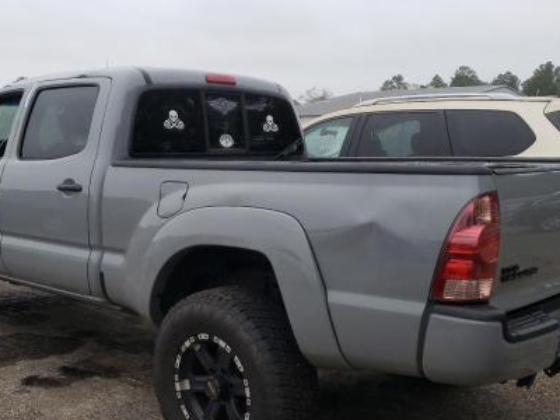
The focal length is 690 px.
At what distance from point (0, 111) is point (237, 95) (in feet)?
5.35

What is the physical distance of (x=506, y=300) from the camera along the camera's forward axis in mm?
2517

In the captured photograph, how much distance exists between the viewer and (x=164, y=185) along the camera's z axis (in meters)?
3.28

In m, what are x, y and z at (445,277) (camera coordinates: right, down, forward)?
(0.56, 0.23, 2.38)

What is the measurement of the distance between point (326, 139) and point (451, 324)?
472 centimetres

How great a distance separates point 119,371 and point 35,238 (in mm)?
1029

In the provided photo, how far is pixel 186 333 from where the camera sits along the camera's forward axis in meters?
3.02

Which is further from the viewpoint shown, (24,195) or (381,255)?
(24,195)

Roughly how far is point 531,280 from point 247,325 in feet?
3.66

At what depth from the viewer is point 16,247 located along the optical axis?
416 centimetres

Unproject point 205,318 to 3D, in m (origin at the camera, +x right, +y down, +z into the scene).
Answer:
(-0.32, 0.46, 2.94)

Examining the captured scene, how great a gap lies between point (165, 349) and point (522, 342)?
5.03ft

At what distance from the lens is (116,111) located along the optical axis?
3.69m

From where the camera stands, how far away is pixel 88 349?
4.86 m

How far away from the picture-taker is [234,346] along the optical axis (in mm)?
2831

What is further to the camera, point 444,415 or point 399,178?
point 444,415

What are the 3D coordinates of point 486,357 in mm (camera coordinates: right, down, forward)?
(697, 500, 2350)

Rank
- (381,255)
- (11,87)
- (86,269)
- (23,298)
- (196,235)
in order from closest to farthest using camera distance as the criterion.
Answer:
1. (381,255)
2. (196,235)
3. (86,269)
4. (11,87)
5. (23,298)

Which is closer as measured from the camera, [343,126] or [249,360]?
[249,360]

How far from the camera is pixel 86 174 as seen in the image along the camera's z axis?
3.68 metres

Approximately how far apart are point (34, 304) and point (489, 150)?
420 centimetres

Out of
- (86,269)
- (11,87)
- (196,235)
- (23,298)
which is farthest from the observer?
(23,298)

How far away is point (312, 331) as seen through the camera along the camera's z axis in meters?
2.67
